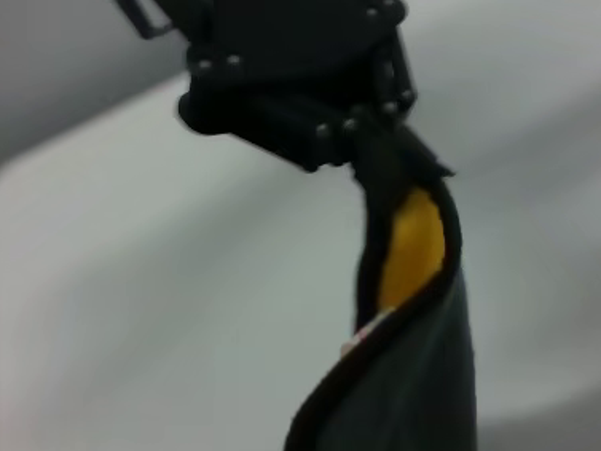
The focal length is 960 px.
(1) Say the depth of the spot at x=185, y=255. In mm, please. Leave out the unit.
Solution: 551
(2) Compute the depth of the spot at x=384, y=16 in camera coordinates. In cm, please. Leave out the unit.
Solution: 32.9
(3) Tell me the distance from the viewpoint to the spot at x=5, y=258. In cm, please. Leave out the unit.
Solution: 61.5
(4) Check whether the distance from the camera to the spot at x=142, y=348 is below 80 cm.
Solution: yep
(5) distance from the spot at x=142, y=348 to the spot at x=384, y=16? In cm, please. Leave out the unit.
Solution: 24.7
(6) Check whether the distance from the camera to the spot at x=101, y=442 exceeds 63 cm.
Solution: nope
